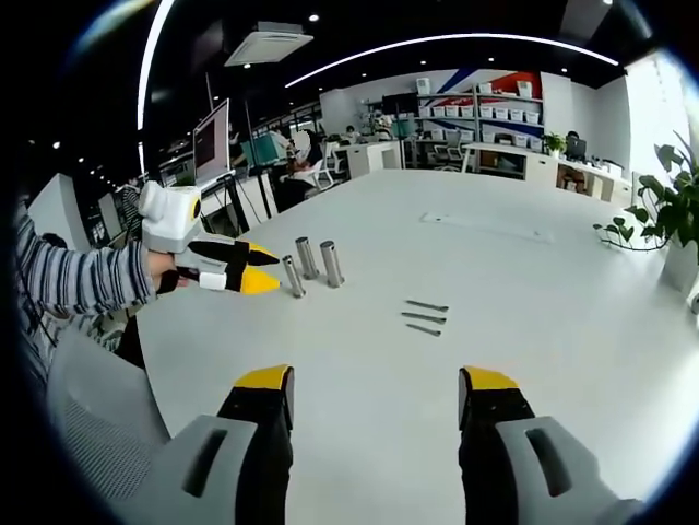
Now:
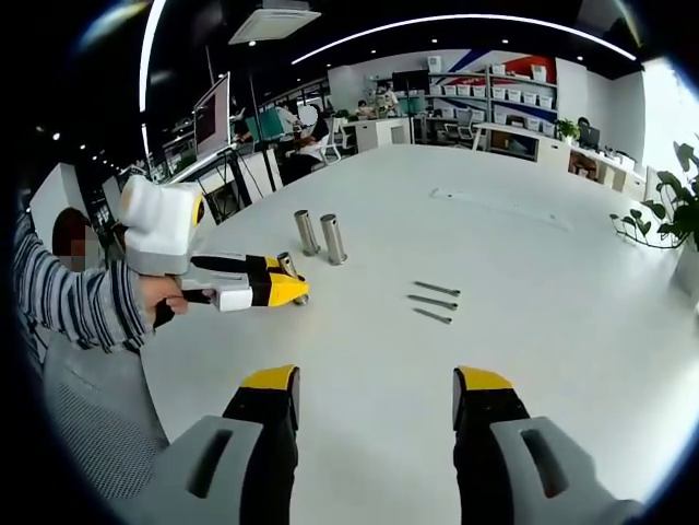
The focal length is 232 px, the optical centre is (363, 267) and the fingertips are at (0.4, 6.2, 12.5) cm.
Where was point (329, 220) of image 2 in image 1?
[328, 246]
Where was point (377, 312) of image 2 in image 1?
[373, 328]
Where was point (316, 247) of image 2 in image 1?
[315, 271]
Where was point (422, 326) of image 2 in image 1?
[414, 340]
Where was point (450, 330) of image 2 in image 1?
[439, 342]
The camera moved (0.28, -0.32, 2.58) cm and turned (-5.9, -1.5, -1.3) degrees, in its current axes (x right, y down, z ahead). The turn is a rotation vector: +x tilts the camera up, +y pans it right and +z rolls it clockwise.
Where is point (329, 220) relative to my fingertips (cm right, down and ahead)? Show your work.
In image 1: (328, 246)
Lens distortion: small
With the camera's turn undone = (328, 246) rotated by (5.9, 1.5, 1.3) degrees = (334, 221)
Shift in x = 334 - 329 = 5 px, too small to triangulate
Depth by eye ≈ 26.6 cm
Right of the camera ≈ -4.0 cm
Down from the camera ≈ -5.5 cm
From the fingertips = (right, down, depth) - fingertips = (-4.0, -5.5, 26.6) - (0.4, 6.2, 12.5) = (-4.4, -11.7, 14.1) cm
Between the fingers? no
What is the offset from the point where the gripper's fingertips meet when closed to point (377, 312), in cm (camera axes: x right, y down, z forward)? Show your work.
In image 1: (373, 328)
Lens distortion: small
With the camera's turn undone = (373, 328) rotated by (5.9, 1.5, 1.3) degrees = (378, 303)
Shift in y = 303 - 312 = -9 px, too small to triangulate
Depth by eye ≈ 23.3 cm
Right of the camera = (x - centre x) × depth / focal length = (377 - 363) × 23.3 / 232 = 1.4 cm
Down from the camera = (y - centre y) × depth / focal length = (312 - 267) × 23.3 / 232 = 4.5 cm
From the fingertips = (right, down, depth) - fingertips = (1.4, 4.5, 23.3) - (0.4, 6.2, 12.5) = (1.0, -1.7, 10.8) cm
Between the fingers? no
